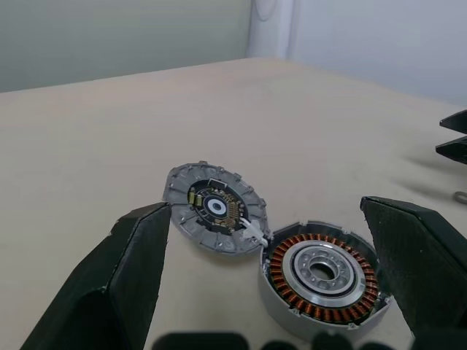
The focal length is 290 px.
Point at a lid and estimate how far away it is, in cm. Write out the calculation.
Location: (217, 211)
Edges: (164, 192), (267, 224)
Size in the image = √((267 − 164)² + (224 − 192)²) = 108 px
True size ≈ 8.3 cm
Distance from the camera = focal length × true size / size in the image = 290 × 8.3 / 108 = 22.3 cm
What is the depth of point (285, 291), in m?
0.18
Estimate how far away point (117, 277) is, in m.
0.06
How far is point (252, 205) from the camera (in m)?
0.24
